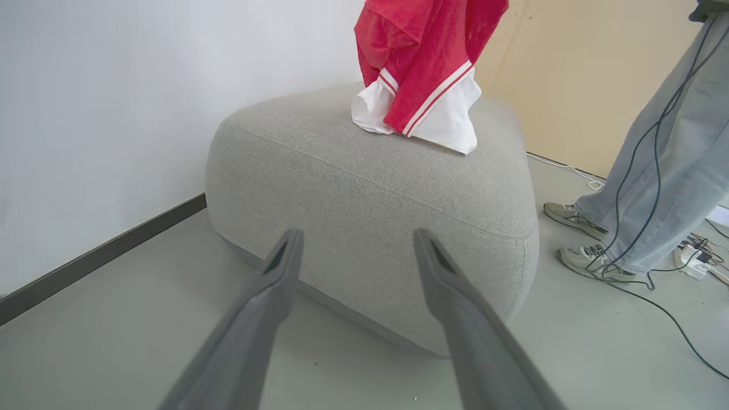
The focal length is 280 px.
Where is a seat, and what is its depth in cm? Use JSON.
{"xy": [365, 187], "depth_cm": 37.1}
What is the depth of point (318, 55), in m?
0.909
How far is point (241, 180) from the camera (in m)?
0.434
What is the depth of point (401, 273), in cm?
37.1
